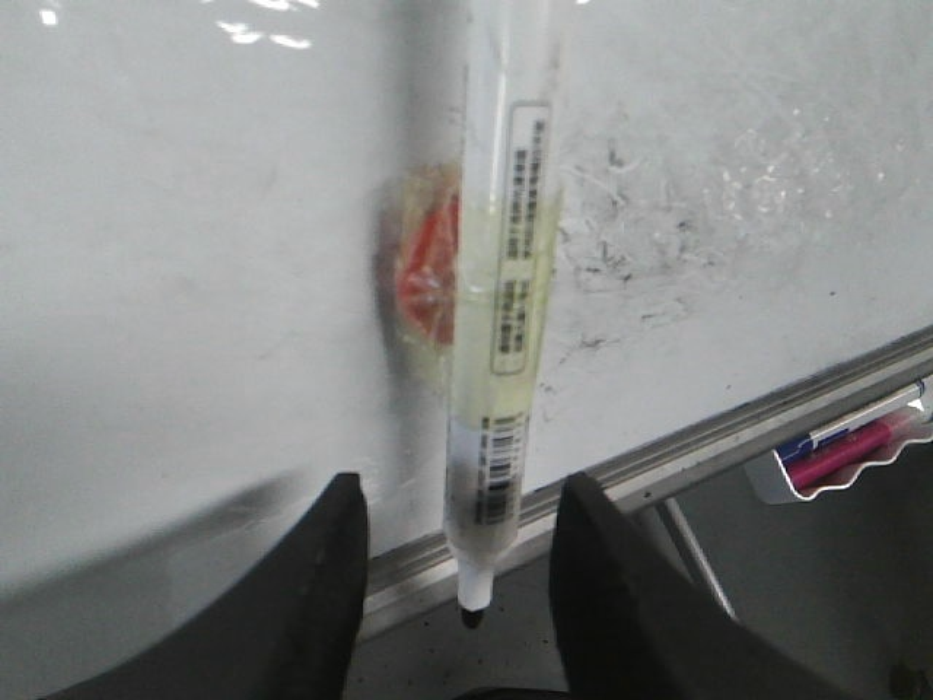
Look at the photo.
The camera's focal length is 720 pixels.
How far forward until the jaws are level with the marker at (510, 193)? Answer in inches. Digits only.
0.4
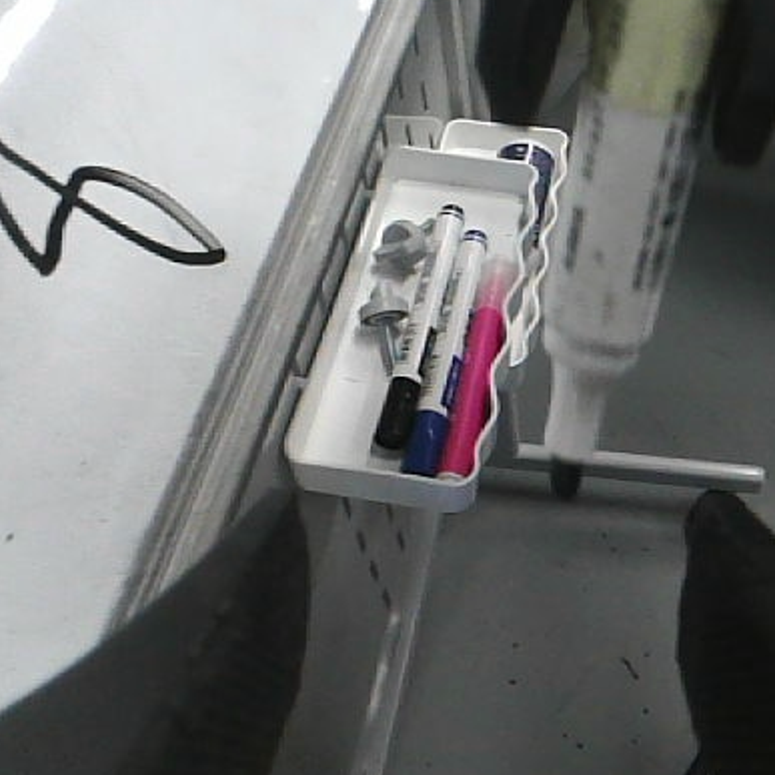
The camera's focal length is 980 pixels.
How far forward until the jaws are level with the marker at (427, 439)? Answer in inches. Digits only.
11.3
